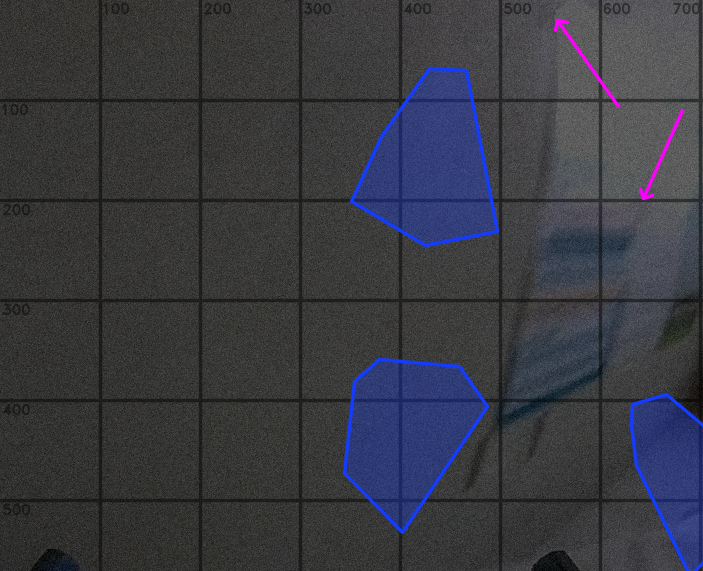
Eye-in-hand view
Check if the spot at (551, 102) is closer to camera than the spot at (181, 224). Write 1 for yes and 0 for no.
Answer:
0
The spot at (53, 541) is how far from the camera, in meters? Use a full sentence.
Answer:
The spot at (53, 541) has a depth from the camera of 0.339 m.
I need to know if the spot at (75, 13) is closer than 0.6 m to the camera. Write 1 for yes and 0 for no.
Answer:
1
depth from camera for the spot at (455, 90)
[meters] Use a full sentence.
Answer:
The depth of the spot at (455, 90) is 0.503 m.
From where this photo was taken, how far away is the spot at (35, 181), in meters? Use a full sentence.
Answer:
Along the camera's viewing axis, the spot at (35, 181) is 0.288 m out.
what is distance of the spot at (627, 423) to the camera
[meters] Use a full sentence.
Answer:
The distance from the camera to the spot at (627, 423) comes out to 1.221 m.
